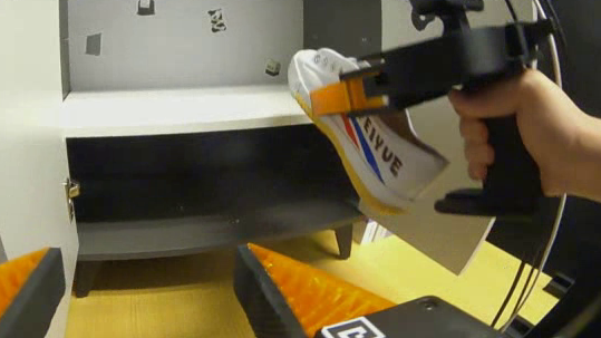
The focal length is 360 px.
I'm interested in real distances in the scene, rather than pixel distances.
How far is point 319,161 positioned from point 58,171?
0.533 m

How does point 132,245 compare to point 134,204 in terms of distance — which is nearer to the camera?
point 132,245

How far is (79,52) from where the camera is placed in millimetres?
533

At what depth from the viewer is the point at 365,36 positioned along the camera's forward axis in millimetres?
567

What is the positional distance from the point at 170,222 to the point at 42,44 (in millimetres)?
359

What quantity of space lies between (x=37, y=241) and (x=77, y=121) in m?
0.212

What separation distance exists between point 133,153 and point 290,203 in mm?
330

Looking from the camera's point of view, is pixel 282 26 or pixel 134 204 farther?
pixel 282 26

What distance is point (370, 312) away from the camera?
11.3cm

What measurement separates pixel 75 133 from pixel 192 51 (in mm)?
364

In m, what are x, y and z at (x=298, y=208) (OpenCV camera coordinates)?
(-0.001, 0.075, 0.616)

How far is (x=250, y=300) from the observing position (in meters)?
0.139

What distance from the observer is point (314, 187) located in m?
0.693

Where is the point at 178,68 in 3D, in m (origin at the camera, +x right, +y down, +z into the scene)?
(-0.234, -0.222, 0.639)

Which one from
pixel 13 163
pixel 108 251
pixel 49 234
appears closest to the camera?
pixel 13 163

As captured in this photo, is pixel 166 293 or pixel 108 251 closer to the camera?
pixel 108 251

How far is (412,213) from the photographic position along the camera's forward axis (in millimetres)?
522

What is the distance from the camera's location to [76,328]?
39.9cm

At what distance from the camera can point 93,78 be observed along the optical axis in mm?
567

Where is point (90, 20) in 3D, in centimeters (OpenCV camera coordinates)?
(-37.5, -30.8, 51.6)

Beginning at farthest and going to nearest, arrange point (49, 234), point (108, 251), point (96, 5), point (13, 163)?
point (96, 5) → point (108, 251) → point (49, 234) → point (13, 163)

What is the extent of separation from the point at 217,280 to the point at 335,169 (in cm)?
32.0

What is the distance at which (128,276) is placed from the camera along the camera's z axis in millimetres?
536
